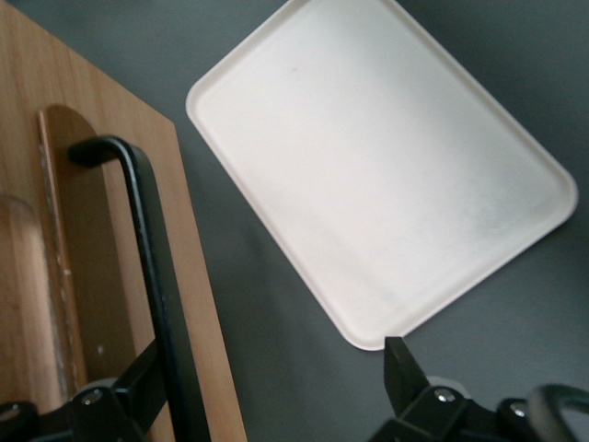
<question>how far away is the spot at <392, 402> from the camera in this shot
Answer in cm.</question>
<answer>12.4 cm</answer>
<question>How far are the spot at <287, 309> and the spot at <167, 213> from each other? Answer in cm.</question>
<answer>20.6 cm</answer>
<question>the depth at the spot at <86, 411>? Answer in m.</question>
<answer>0.093 m</answer>
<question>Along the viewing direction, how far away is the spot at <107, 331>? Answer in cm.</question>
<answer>14.9 cm</answer>
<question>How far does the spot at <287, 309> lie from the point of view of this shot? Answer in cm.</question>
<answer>39.4 cm</answer>
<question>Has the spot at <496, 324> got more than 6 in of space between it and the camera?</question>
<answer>yes</answer>
